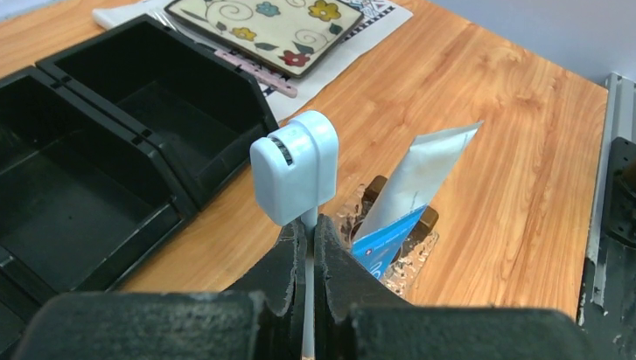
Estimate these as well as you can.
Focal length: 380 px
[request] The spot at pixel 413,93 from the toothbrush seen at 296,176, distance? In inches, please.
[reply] 18.2
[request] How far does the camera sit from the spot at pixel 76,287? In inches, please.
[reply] 9.6
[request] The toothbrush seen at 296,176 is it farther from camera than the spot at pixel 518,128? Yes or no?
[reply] no
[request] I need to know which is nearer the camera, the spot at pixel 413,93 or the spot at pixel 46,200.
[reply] spot at pixel 46,200
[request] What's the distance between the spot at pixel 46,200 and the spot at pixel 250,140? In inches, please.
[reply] 7.2
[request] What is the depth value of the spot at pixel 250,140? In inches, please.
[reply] 14.1
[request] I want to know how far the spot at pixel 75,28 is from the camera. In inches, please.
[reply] 18.2
